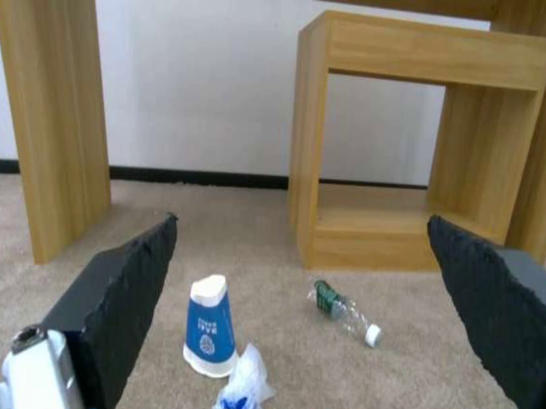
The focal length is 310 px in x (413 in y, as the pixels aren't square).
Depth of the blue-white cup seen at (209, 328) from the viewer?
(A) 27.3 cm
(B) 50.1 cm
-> (B)
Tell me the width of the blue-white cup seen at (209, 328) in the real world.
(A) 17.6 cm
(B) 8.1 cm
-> (B)
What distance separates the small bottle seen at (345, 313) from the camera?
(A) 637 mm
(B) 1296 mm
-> (A)
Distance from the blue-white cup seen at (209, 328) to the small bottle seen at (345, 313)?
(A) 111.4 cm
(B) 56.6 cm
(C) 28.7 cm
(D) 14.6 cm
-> (C)
